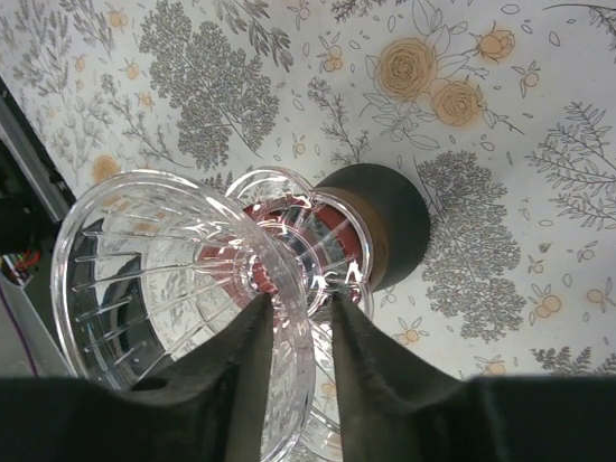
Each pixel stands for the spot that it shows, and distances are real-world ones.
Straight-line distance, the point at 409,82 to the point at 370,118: 3.5 centimeters.
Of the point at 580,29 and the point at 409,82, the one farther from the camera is the point at 409,82.
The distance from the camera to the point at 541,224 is 27.3 centimeters.
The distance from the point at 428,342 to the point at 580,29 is 21.8 centimeters.
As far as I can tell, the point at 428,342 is 32.0 centimeters from the camera.
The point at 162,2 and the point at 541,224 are 33.7 centimeters apart.
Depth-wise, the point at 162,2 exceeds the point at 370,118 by 5.8 centimeters.
